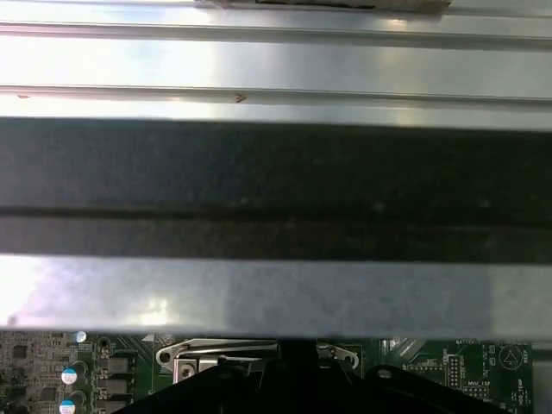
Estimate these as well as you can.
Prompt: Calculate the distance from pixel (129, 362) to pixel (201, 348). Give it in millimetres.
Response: 37 mm

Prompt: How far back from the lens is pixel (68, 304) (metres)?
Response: 0.156 m

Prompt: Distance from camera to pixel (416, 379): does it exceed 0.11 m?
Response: Yes

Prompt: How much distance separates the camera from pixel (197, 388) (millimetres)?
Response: 134 mm

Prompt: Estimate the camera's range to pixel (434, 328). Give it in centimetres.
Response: 15.5 cm

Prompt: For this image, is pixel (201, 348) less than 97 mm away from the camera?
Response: No

